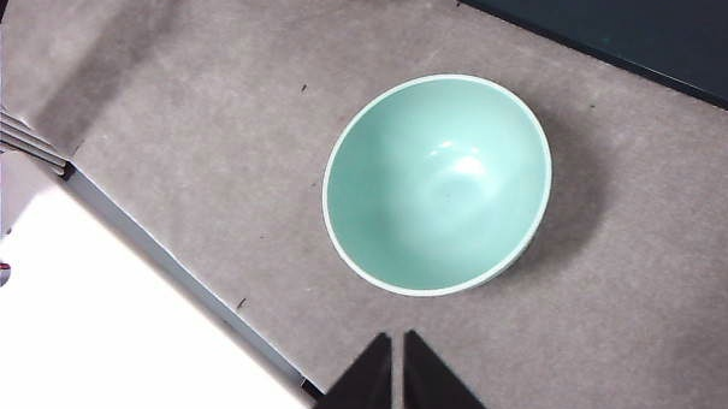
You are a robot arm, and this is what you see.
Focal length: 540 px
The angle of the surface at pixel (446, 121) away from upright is 30°.
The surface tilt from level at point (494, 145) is 49°.
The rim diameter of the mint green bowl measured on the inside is 0.12 m.
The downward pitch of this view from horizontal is 60°.
